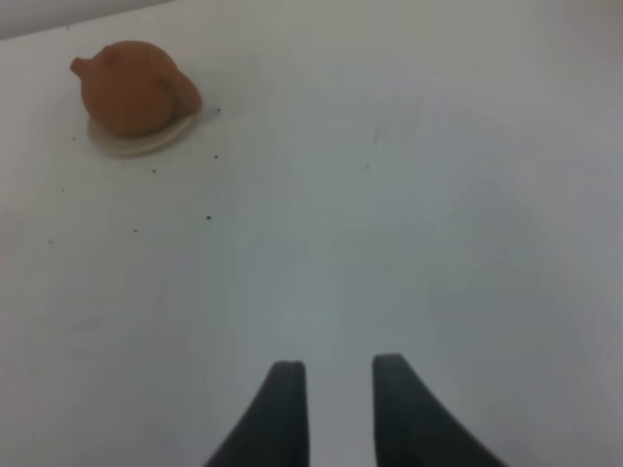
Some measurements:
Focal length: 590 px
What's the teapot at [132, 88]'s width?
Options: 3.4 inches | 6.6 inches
3.4 inches
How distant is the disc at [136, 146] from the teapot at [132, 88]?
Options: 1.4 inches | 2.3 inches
2.3 inches
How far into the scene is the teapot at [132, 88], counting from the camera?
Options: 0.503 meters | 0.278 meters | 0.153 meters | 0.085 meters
0.503 meters
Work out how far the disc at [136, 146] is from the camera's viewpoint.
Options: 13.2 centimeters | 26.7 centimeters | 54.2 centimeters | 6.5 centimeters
54.2 centimeters
